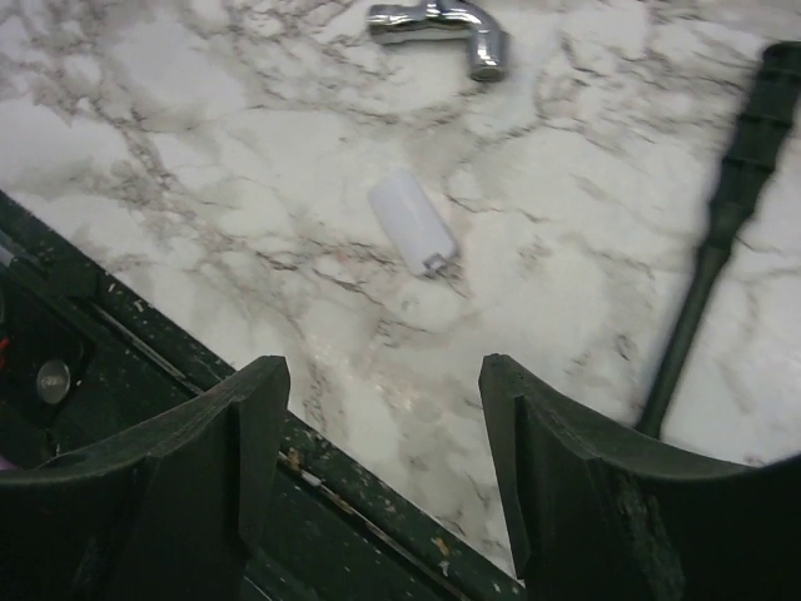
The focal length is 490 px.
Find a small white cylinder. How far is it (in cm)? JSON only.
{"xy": [411, 223], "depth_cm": 26.2}
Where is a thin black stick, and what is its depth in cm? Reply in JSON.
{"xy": [726, 227], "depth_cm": 20.7}
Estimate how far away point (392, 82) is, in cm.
27.7
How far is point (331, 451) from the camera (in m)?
0.270
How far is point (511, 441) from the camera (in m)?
0.116
